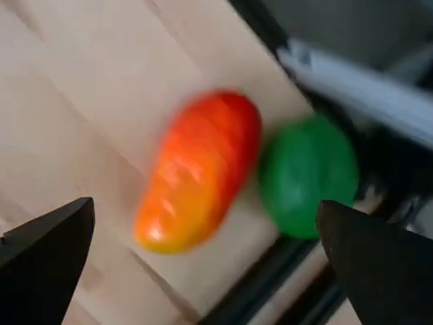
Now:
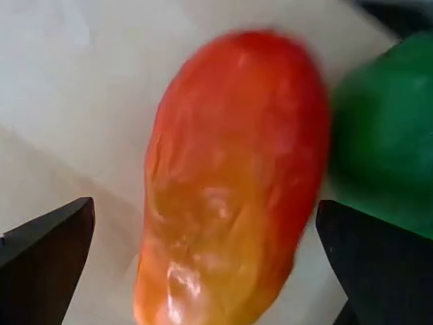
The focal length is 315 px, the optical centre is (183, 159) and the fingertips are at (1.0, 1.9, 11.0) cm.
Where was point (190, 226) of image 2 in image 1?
[178, 182]
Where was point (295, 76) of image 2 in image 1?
[249, 121]
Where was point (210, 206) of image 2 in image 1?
[191, 173]
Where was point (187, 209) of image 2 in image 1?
[178, 173]
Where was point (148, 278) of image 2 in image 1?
[147, 208]
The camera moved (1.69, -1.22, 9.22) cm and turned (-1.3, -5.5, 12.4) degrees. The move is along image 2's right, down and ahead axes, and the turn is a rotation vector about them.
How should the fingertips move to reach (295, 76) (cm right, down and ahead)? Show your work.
Match in image 1: (249, 121)
Lens distortion: small
Without the rotation = (249, 121) rotated by (1.3, 5.5, -12.4) degrees = (270, 96)
Shift in x = 270 - 295 = -25 px
Pixels from centre = 270 - 183 = 87 px
Depth = (focal length * move right - pixels from centre * move ahead) / shift = (315 * 1.69 - 87 * 9.22) / (-25) = (532.35 - 802.14) / (-25) = -269.79 / (-25) = 10.8 cm
Right of the camera = (x - centre x) * depth / focal length = (295 - 183) * 10.8 / 315 = 3.8 cm
Down from the camera = (y - centre y) * depth / focal length = (76 - 159) * 10.8 / 315 = -2.8 cm
Offset = (right, down, depth) - fingertips = (3.8, -2.8, 10.8) - (1.0, 1.9, 11.0) = (2.8, -4.7, -0.2) cm
Is that point where the fingertips would close? no
